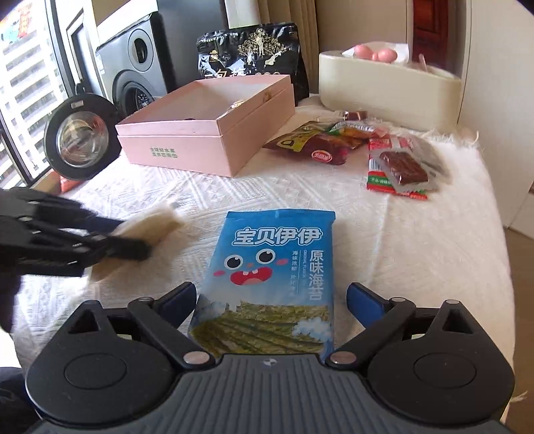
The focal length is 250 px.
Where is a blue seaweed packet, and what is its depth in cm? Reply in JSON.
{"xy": [276, 267], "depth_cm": 14.2}
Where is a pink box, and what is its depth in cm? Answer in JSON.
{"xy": [174, 150], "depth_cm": 27.1}
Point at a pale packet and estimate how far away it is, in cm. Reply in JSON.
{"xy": [154, 227], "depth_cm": 20.5}
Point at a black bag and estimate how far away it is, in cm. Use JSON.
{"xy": [250, 50], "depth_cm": 38.6}
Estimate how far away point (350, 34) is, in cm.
58.9
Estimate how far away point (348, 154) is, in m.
0.277
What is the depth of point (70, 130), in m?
0.919
